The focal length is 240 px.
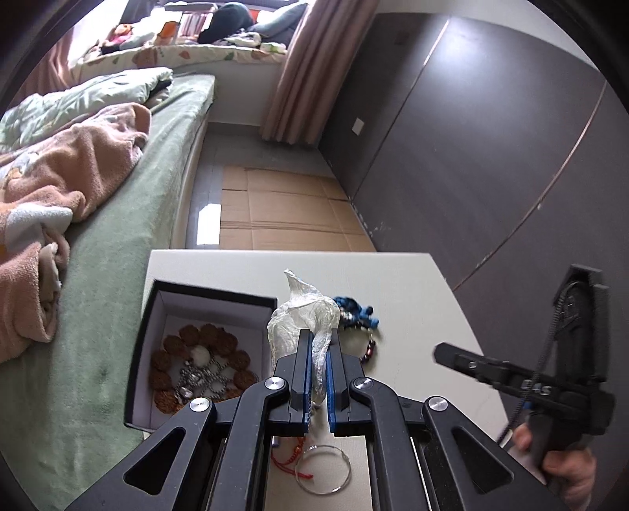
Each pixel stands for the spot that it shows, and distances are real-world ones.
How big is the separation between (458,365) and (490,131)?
0.767 meters

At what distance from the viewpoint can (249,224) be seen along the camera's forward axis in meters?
0.947

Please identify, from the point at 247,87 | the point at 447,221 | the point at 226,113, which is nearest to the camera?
the point at 447,221

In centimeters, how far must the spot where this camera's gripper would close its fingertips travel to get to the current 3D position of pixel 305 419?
6.7

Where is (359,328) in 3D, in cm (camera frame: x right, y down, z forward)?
(4.9, 6.3, 26.9)

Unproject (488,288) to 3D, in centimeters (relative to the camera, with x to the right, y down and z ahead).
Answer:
(51.5, 4.5, 58.9)

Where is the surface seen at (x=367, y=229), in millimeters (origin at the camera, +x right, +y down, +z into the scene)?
(251, -212, 1153)

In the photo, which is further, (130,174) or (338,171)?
(338,171)

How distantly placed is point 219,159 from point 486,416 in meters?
1.490

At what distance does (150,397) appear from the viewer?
0.138 metres

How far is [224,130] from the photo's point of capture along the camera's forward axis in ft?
4.430

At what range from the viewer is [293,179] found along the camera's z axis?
1262 mm

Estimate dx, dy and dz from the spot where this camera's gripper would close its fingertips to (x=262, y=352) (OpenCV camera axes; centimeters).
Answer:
(-4.9, 3.7, 7.8)

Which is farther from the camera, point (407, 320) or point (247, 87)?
point (247, 87)

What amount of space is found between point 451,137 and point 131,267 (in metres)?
0.945

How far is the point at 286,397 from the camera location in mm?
71

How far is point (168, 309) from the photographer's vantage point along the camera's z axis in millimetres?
179

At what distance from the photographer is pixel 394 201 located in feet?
3.183

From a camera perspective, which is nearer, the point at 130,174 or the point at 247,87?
the point at 130,174

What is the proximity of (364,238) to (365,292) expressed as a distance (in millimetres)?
858

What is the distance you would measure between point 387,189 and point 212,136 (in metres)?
1.196

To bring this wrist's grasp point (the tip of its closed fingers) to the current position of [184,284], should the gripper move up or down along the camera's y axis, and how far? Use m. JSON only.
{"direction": "up", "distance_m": 0.026}

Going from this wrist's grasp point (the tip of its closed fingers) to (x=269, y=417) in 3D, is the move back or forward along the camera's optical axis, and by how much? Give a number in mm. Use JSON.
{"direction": "back", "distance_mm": 66}

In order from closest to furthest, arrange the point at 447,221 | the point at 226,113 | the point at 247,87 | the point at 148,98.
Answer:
the point at 148,98 → the point at 447,221 → the point at 247,87 → the point at 226,113

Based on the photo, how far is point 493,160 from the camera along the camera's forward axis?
0.532 m

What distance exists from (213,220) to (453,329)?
2.952 feet

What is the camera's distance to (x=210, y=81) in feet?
2.725
